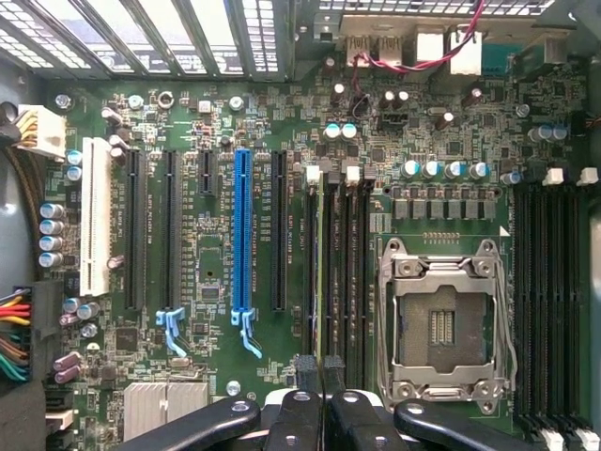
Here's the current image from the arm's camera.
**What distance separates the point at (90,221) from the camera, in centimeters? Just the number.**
20.1

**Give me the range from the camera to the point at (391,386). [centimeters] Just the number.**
21.5

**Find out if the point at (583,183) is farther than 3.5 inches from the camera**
Yes

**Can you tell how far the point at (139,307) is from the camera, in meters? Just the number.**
0.207

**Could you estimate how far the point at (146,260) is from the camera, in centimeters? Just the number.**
21.4

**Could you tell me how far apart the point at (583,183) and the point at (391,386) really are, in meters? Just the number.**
0.160

